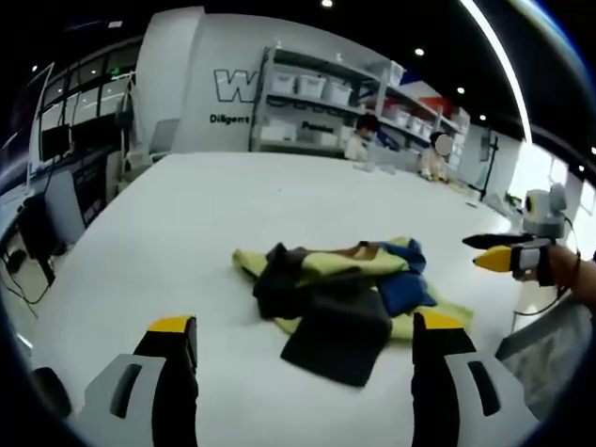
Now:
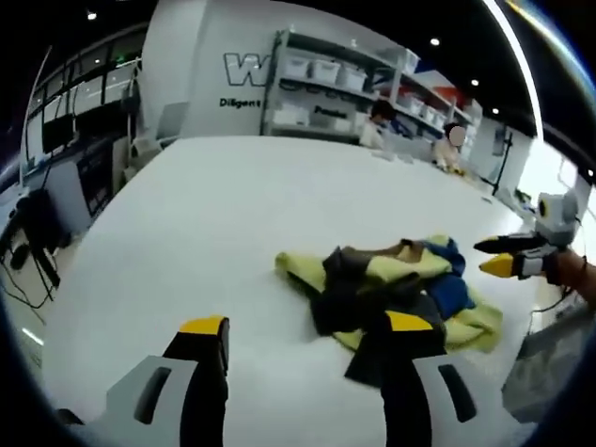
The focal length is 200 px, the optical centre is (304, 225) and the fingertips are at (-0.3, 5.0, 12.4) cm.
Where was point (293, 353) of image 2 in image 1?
[238, 335]
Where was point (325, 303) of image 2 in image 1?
[263, 291]
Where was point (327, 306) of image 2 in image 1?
[267, 293]
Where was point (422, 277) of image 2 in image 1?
[369, 273]
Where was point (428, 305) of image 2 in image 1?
[373, 300]
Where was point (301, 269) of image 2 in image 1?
[251, 264]
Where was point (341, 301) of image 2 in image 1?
[279, 291]
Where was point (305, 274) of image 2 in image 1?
[255, 268]
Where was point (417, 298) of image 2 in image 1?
[363, 293]
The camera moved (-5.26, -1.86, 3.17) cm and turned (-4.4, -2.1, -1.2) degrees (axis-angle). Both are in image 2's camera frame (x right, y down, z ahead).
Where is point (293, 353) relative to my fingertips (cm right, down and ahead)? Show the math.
Match in image 1: (238, 335)
Lens distortion: too large to triangulate
Depth ~ 14.8 cm
Right of the camera ~ -0.9 cm
Down from the camera ~ 11.1 cm
Offset = (right, down, depth) - fingertips = (-0.9, 11.1, 14.8) - (-0.3, 5.0, 12.4) = (-0.6, 6.1, 2.4) cm
Between the fingers? no
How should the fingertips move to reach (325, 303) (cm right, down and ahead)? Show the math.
Match in image 1: (263, 291)
Lens distortion: small
Corrected for the turn = (263, 291) rotated by (4.4, 2.1, 1.2) degrees = (270, 273)
Disparity in x = 270 - 325 = -55 px
Pixels from centre = 270 - 304 = -34 px
Depth = (focal length * move right - pixels from centre * move ahead) / disparity = (200 * (-5.26) - (-34) * 3.17) / (-55) = (-1052 - (-107.78)) / (-55) = -944.22 / (-55) = 17.2 cm
Right of the camera ~ 1.9 cm
Down from the camera ~ 7.1 cm
Offset = (right, down, depth) - fingertips = (1.9, 7.1, 17.2) - (-0.3, 5.0, 12.4) = (2.2, 2.1, 4.8) cm
Between the fingers? no
